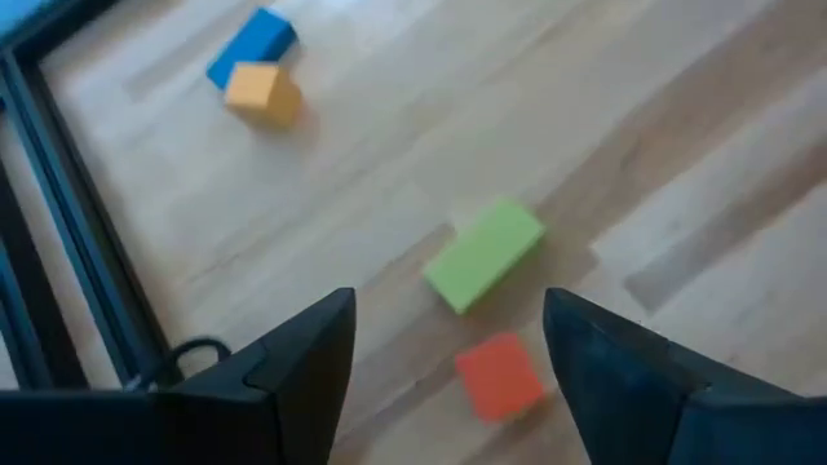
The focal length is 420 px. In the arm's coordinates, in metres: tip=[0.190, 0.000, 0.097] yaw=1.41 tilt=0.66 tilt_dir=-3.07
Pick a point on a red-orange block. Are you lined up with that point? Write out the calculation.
Red-orange block: pixel (500, 376)
Going straight down, the gripper lands at: (474, 334)
Gap right in the image ≈ 0.011 m
Gap up in the image ≈ -0.020 m
Image right, in the arm's axes = (cos(yaw), sin(yaw)) = (cos(1.41), sin(1.41)) = (0.160, 0.987)
Image up, in the arm's axes = (-sin(yaw), cos(yaw)) = (-0.987, 0.160)
Move = gap right × image right + gap up × image up = 0.011 × (0.160, 0.987) + (-0.020) × (-0.987, 0.160) = (0.022, 0.008) m
New position = tip + move = (0.190, 0.000) + (0.022, 0.008) = (0.212, 0.008) m
Distance to move = √(0.022² + 0.008²) = 0.023 m
Lined up (within 0.02 m)? 0.023 ≥ 0.02, so no
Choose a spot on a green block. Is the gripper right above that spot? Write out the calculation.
Green block: pixel (485, 253)
Going straight down, the gripper lands at: (474, 334)
Gap right in the image ≈ 0.007 m
Gap up in the image ≈ 0.038 m
Image right, in the arm's axes = (cos(yaw), sin(yaw)) = (cos(1.41), sin(1.41)) = (0.160, 0.987)
Image up, in the arm's axes = (-sin(yaw), cos(yaw)) = (-0.987, 0.160)
Move = gap right × image right + gap up × image up = 0.007 × (0.160, 0.987) + 0.038 × (-0.987, 0.160) = (-0.036, 0.013) m
New position = tip + move = (0.190, 0.000) + (-0.036, 0.013) = (0.154, 0.013) m
Distance to move = √((-0.036)² + 0.013²) = 0.038 m
Lined up (within 0.02 m)? 0.038 ≥ 0.02, so no
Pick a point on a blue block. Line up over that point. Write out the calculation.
Blue block: pixel (252, 51)
Going straight down, the gripper lands at: (474, 334)
Gap right in the image ≈ -0.136 m
Gap up in the image ≈ 0.180 m
Image right, in the arm's axes = (cos(yaw), sin(yaw)) = (cos(1.41), sin(1.41)) = (0.160, 0.987)
Image up, in the arm's axes = (-sin(yaw), cos(yaw)) = (-0.987, 0.160)
Move = gap right × image right + gap up × image up = -0.136 × (0.160, 0.987) + 0.180 × (-0.987, 0.160) = (-0.199, -0.105) m
New position = tip + move = (0.190, 0.000) + (-0.199, -0.105) = (-0.009, -0.105) m
Distance to move = √((-0.199)² + (-0.105)²) = 0.225 m
Lined up before moving (within 0.02 m)? 0.225 ≥ 0.02, so no
